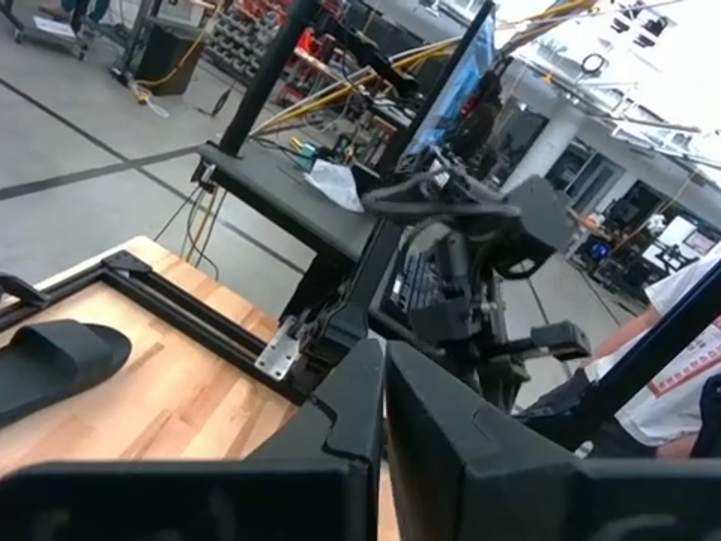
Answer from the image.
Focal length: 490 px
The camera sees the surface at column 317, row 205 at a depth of 111.9 centimetres.
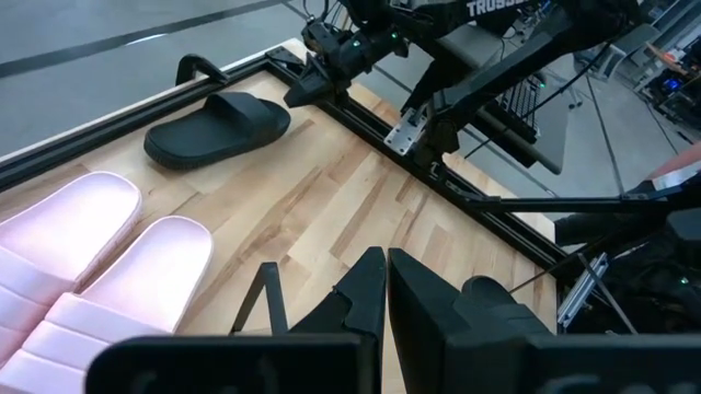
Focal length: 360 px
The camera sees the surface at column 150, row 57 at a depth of 180.6 centimetres.
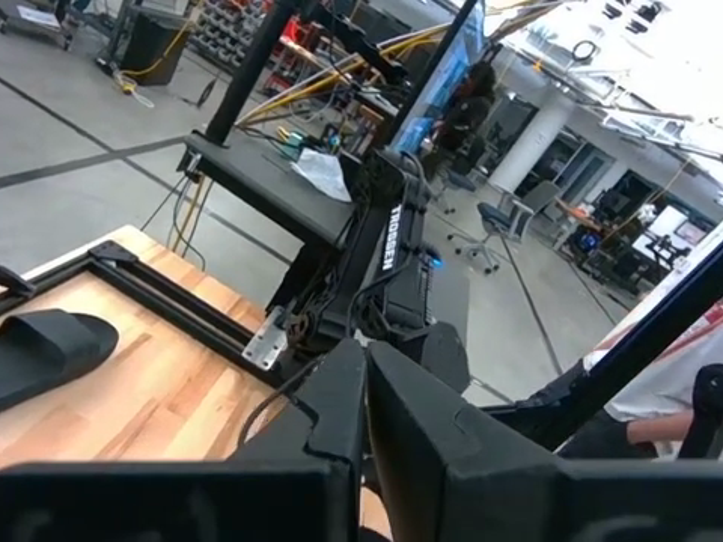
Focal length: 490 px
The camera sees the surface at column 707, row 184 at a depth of 463.2 centimetres.
